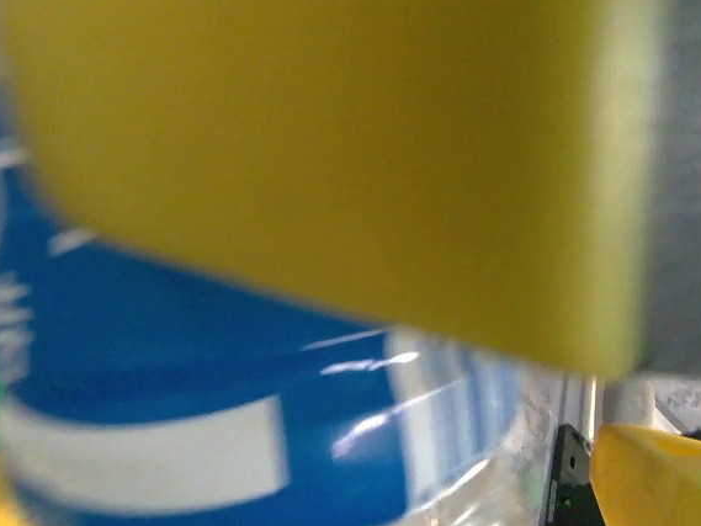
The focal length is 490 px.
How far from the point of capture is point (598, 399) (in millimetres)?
569

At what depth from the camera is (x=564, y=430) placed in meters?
0.486

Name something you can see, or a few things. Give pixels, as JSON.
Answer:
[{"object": "blurred blue-labelled bottle", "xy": [219, 383]}]

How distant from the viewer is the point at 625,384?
1.990 feet

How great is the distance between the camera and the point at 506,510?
0.393m

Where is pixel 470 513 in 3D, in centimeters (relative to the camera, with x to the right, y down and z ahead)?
(9.3, 19.6, 37.2)

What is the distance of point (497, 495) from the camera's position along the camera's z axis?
1.299 feet

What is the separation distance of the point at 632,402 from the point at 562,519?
254 mm

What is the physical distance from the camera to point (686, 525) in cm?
6.7

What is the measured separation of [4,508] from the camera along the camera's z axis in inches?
2.55

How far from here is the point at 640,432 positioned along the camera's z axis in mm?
82

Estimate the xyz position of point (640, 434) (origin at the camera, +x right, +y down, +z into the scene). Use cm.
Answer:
(5.0, 3.0, 8.3)
